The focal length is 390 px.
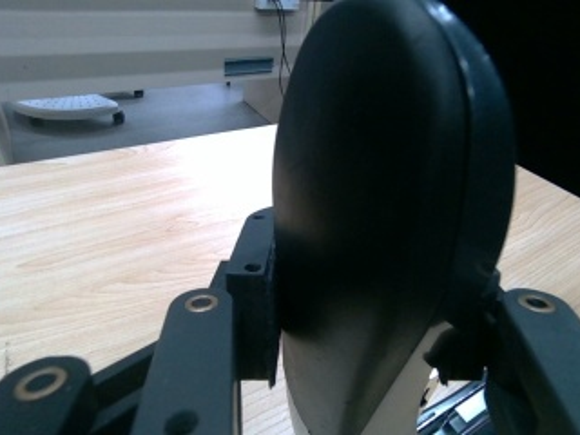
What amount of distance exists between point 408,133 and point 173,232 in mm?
361

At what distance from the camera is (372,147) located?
63 mm

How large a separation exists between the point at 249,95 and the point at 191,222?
6.237 feet

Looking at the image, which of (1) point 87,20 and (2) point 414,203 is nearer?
(2) point 414,203

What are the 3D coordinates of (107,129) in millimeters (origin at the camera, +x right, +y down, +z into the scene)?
(-816, -395, 1789)

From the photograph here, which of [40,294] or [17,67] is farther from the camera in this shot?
[17,67]

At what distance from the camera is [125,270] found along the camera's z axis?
0.346m

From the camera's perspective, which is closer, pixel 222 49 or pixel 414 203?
pixel 414 203

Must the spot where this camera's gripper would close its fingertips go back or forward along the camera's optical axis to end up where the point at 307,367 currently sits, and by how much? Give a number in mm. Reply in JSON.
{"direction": "back", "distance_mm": 22}

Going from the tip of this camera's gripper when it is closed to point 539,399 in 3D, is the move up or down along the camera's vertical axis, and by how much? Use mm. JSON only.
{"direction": "down", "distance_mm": 18}

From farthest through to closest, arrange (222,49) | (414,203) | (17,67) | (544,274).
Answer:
(222,49)
(17,67)
(544,274)
(414,203)

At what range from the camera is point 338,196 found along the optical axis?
2.84 inches

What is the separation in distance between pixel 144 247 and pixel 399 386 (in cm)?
34.1

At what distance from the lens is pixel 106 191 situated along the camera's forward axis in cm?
43.6

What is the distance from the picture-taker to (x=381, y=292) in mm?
64

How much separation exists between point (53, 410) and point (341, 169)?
5.5 centimetres

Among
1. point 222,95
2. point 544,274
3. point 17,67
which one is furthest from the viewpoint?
point 222,95

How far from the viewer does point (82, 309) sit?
31.0cm

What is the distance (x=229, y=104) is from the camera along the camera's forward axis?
219.3 centimetres

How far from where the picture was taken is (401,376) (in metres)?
0.067

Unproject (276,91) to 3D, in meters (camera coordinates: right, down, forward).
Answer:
(-0.061, -0.590, 1.844)

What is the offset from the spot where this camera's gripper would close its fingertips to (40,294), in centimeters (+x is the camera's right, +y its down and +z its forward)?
(-21.2, 5.4, 20.5)

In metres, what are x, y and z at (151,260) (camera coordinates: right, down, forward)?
(-0.125, 0.038, 0.359)

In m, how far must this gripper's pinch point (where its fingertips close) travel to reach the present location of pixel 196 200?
0.347

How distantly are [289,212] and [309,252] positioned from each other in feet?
0.036

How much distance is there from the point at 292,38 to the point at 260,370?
1.641 m

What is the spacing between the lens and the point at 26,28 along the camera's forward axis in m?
1.168
